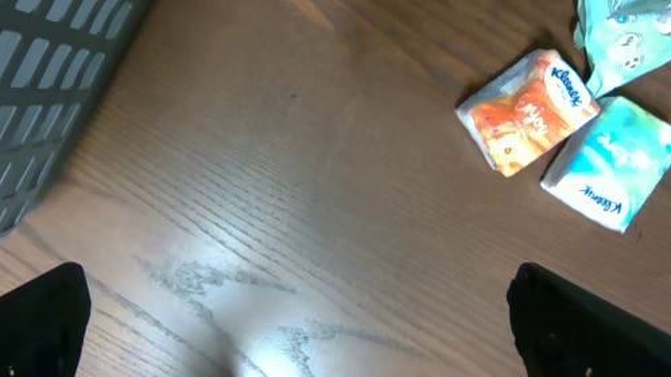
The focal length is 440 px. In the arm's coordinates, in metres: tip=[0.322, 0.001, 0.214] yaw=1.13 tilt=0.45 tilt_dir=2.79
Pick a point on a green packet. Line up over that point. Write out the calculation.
Green packet: at (648, 15)
Spot straight below the gripper: (306, 182)
Error right in the image ≈ 0.206 m
Error up in the image ≈ 0.108 m
Image right, in the arm's axes = (cos(yaw), sin(yaw)) = (cos(1.13), sin(1.13)) = (0.427, 0.904)
Image up, in the arm's axes = (-sin(yaw), cos(yaw)) = (-0.904, 0.427)
Move = error right × image right + error up × image up = 0.206 × (0.427, 0.904) + 0.108 × (-0.904, 0.427) = (-0.010, 0.232) m
Goal = tip + move = (0.322, 0.001) + (-0.010, 0.232) = (0.312, 0.233) m
Length of the move = √((-0.010)² + 0.232²) = 0.232 m
Lined up already (within 0.02 m)? 0.232 ≥ 0.02, so no
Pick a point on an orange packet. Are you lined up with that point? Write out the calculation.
Orange packet: at (535, 105)
Spot straight below the gripper: (306, 182)
Error right in the image ≈ 0.143 m
Error up in the image ≈ 0.054 m
Image right, in the arm's axes = (cos(yaw), sin(yaw)) = (cos(1.13), sin(1.13)) = (0.427, 0.904)
Image up, in the arm's axes = (-sin(yaw), cos(yaw)) = (-0.904, 0.427)
Move = error right × image right + error up × image up = 0.143 × (0.427, 0.904) + 0.054 × (-0.904, 0.427) = (0.012, 0.152) m
Goal = tip + move = (0.322, 0.001) + (0.012, 0.152) = (0.334, 0.153) m
Length of the move = √(0.012² + 0.152²) = 0.152 m
Lined up (within 0.02 m)? 0.152 ≥ 0.02, so no
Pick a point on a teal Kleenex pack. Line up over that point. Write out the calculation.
Teal Kleenex pack: at (616, 159)
Spot straight below the gripper: (306, 182)
Error right in the image ≈ 0.194 m
Error up in the image ≈ 0.020 m
Image right, in the arm's axes = (cos(yaw), sin(yaw)) = (cos(1.13), sin(1.13)) = (0.427, 0.904)
Image up, in the arm's axes = (-sin(yaw), cos(yaw)) = (-0.904, 0.427)
Move = error right × image right + error up × image up = 0.194 × (0.427, 0.904) + 0.020 × (-0.904, 0.427) = (0.065, 0.184) m
Goal = tip + move = (0.322, 0.001) + (0.065, 0.184) = (0.387, 0.185) m
Length of the move = √(0.065² + 0.184²) = 0.195 m
Lined up already (within 0.02 m)? 0.195 ≥ 0.02, so no
